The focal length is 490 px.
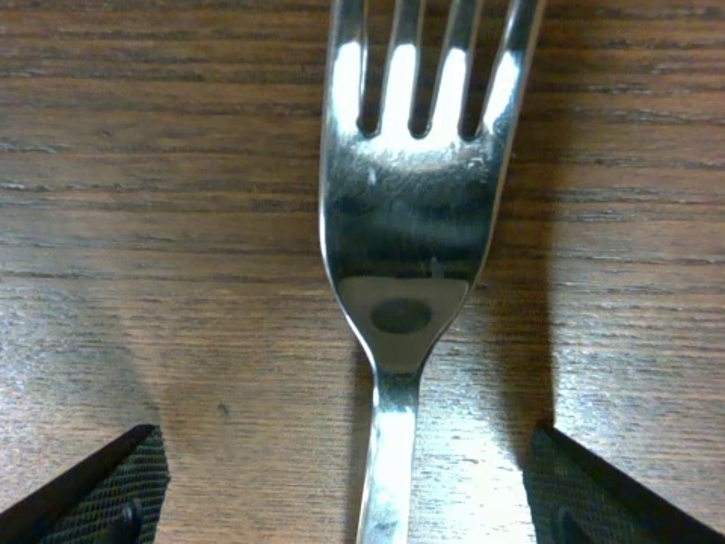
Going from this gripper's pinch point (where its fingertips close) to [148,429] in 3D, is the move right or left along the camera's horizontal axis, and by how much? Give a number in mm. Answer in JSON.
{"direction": "left", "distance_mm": 34}

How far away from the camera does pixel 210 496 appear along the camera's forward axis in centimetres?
10.5

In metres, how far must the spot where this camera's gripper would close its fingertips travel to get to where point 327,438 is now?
0.004

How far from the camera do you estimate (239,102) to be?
69mm

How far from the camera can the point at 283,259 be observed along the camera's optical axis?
80 mm

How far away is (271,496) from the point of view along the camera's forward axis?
10.5 cm

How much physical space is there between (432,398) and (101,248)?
64 millimetres

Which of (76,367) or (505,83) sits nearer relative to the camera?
(505,83)

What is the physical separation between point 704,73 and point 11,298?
0.115m

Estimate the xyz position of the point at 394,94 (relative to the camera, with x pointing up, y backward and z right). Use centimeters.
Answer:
(2.4, -6.6, 0.4)

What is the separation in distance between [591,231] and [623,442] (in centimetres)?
4.6

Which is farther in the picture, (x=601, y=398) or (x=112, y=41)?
(x=601, y=398)

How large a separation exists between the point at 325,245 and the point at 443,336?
0.091 feet

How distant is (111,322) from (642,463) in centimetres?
10.5

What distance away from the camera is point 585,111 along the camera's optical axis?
2.75 inches

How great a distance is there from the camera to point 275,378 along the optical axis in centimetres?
9.1

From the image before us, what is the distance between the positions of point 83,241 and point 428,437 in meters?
0.072

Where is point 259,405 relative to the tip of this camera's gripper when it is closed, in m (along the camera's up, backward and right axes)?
(0.009, 0.001, -0.015)

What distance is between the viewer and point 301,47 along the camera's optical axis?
0.066 m

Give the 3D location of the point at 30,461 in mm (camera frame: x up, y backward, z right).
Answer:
(-41, -102, -72)

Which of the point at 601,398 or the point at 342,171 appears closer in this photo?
the point at 342,171

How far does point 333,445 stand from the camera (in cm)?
9.8

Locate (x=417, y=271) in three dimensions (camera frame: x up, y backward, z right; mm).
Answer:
(0, -74, 8)

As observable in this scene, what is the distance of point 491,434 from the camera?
96 mm
